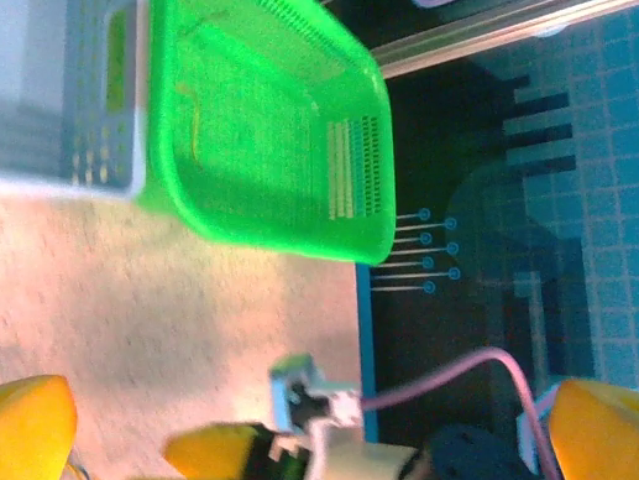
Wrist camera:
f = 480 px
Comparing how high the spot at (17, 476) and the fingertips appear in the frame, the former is lower.
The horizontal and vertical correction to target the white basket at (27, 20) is 20.7 cm left and 4.9 cm up.
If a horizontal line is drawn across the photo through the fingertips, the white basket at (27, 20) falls above it.
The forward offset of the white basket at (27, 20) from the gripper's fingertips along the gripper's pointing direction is 30.3 cm.
